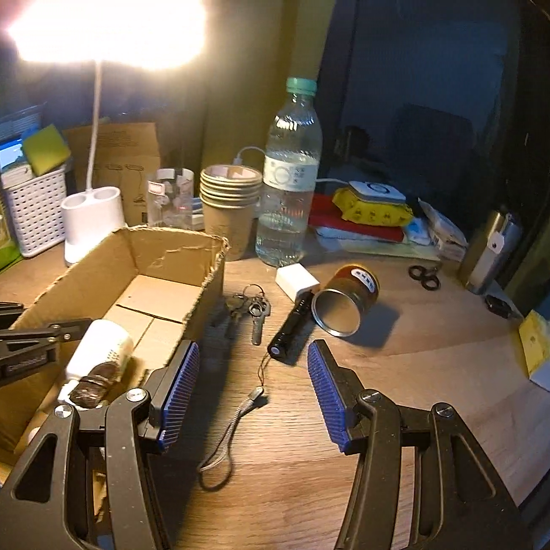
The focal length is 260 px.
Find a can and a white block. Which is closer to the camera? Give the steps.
Can: pixel (340, 306), depth ≈ 24.0 cm
White block: pixel (293, 277), depth ≈ 29.5 cm
Comparison: 24.0 < 29.5
Closer to the camera: can
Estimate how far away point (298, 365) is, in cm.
22.7
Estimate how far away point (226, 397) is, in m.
0.195
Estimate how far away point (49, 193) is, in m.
0.275
